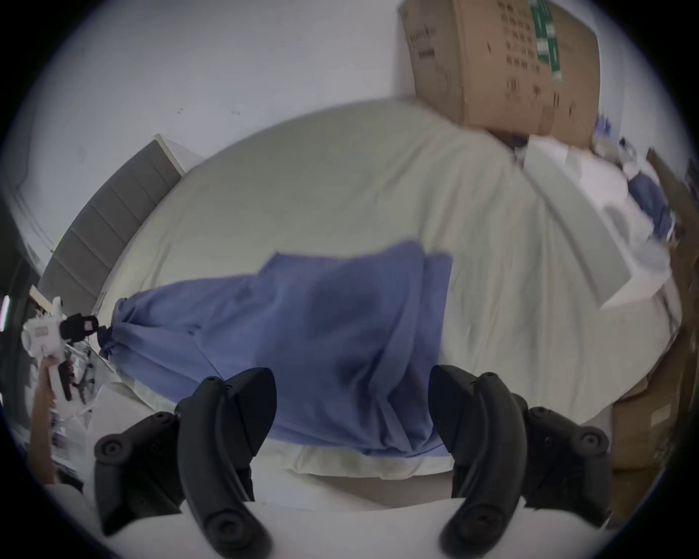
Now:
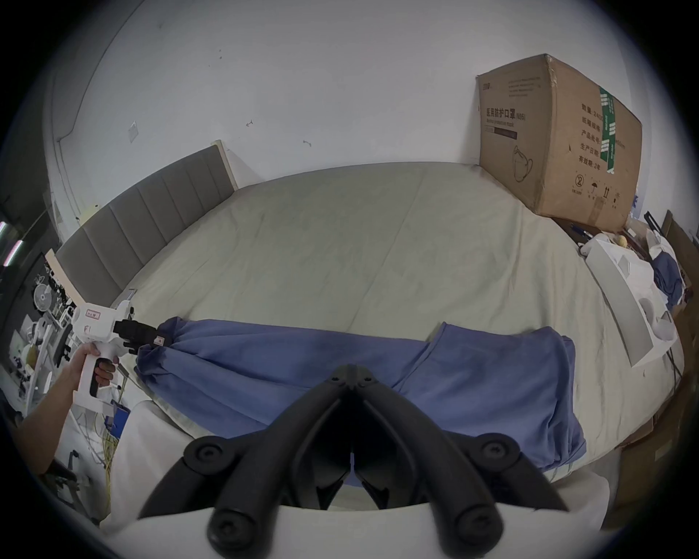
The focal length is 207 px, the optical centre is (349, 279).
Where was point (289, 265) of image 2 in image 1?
[194, 232]
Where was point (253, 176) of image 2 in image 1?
[196, 157]
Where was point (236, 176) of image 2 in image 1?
[180, 163]
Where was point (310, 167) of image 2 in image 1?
[244, 135]
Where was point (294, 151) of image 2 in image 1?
[226, 123]
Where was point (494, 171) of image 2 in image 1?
[427, 97]
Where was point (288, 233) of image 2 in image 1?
[202, 204]
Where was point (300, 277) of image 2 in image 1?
[198, 239]
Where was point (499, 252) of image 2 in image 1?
[385, 167]
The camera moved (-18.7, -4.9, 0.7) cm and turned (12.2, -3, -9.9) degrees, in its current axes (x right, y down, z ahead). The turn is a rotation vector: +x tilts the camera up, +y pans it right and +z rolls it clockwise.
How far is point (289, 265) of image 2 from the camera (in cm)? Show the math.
Same point in image 1: (194, 232)
Lens distortion: too large to triangulate
Depth ≈ 39.8 cm
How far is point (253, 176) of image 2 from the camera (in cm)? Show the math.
Same point in image 1: (196, 157)
Lens distortion: too large to triangulate
Depth ≈ 116.6 cm
